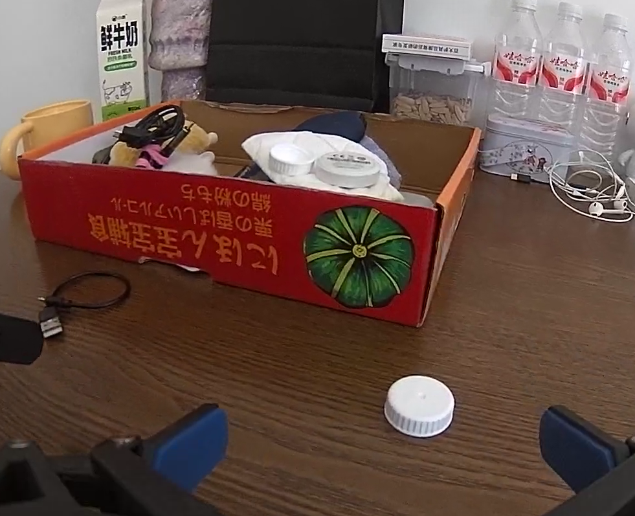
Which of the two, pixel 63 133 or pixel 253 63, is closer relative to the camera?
pixel 63 133

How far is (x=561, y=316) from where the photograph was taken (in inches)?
10.56

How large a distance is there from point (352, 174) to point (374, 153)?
0.257 ft

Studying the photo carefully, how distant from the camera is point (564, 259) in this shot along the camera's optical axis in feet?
1.110

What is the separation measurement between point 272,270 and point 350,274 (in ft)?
0.152

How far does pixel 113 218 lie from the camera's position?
305mm

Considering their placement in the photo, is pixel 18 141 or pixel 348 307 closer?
pixel 348 307

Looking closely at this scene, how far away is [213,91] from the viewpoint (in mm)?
665

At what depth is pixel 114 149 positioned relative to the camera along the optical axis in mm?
396

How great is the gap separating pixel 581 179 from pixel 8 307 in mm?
587

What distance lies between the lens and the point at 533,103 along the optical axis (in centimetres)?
55.3

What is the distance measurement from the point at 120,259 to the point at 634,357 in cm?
34.1

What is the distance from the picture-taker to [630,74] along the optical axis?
48.6 centimetres

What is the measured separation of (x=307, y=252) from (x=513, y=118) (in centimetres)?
40.5

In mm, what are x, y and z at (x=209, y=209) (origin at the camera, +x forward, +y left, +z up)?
(269, 62, 28)

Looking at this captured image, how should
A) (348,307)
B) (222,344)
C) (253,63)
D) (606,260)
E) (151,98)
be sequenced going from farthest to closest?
(151,98), (253,63), (606,260), (348,307), (222,344)

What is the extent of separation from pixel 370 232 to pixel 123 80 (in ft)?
1.928

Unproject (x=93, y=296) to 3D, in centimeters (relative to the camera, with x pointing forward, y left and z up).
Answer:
(28.3, 14.4, -2.2)

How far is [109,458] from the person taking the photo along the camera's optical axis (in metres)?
0.078

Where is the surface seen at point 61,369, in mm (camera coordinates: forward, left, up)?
(222, 136, -54)

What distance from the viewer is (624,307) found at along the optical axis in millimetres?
277

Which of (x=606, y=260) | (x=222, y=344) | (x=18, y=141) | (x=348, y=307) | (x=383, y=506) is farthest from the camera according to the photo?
(x=18, y=141)

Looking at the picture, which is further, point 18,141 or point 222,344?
point 18,141
